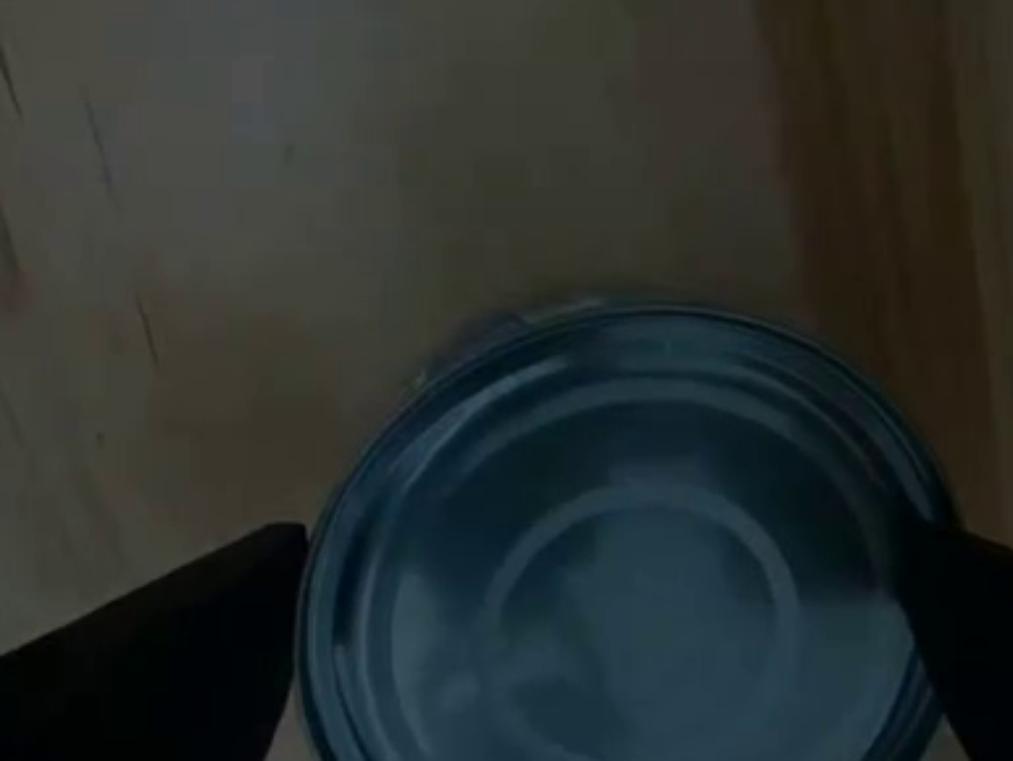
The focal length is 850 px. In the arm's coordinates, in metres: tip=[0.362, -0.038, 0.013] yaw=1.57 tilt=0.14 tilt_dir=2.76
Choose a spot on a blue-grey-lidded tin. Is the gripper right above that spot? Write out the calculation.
Blue-grey-lidded tin: at (619, 596)
Where the gripper would land: (609, 556)
Offset right in the picture ≈ 0.002 m
Offset up in the picture ≈ -0.005 m
Picture right, in the arm's axes = (cos(yaw), sin(yaw)) = (cos(1.57), sin(1.57)) = (0.001, 1.000)
Picture up, in the arm's axes = (-sin(yaw), cos(yaw)) = (-1.000, 0.001)
Move = offset right × picture right + offset up × picture up = 0.002 × (0.001, 1.000) + (-0.005) × (-1.000, 0.001) = (0.005, 0.002) m
Goal = tip + move = (0.362, -0.038) + (0.005, 0.002) = (0.367, -0.036) m
Length of the move = √(0.005² + 0.002²) = 0.005 m
Lined up (within 0.02 m)? 0.005 < 0.02, so yes
